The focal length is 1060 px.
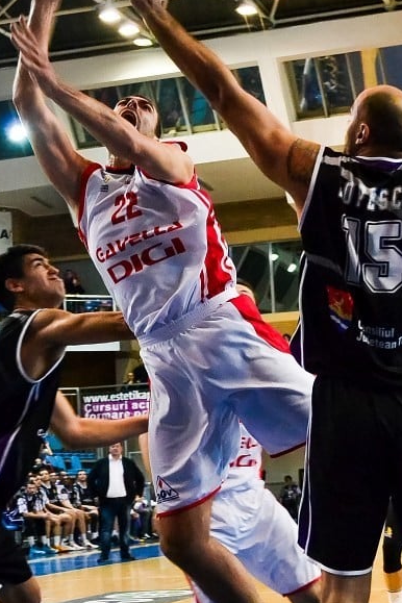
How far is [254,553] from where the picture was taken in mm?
5314

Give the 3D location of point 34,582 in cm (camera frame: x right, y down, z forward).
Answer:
(-74, 125, 468)

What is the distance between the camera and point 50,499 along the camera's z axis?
66.3 ft

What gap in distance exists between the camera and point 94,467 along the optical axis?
17.4m

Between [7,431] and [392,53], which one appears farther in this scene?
[392,53]

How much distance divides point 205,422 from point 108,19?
2096 cm

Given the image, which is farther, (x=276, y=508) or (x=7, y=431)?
(x=276, y=508)

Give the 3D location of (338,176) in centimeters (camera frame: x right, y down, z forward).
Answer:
(45, -40, 343)

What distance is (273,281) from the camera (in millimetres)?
30844

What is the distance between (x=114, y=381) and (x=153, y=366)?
28154mm

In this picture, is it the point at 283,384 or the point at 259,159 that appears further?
the point at 283,384

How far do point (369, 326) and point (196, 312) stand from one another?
40.1 inches

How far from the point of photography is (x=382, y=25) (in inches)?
985

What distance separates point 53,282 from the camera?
4.79 m

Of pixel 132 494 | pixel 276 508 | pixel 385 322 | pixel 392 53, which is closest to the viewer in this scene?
pixel 385 322

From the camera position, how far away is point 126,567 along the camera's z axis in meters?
15.7

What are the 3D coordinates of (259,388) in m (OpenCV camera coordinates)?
(0.23, 0.34, 4.15)

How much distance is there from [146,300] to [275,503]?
1.84m

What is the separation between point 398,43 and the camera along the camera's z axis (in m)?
25.0

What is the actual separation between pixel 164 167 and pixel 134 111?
0.53m

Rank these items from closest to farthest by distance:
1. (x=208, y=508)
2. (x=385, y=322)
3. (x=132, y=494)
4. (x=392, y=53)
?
(x=385, y=322), (x=208, y=508), (x=132, y=494), (x=392, y=53)

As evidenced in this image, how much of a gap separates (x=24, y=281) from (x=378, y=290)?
1.94m

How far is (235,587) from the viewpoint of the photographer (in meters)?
4.07
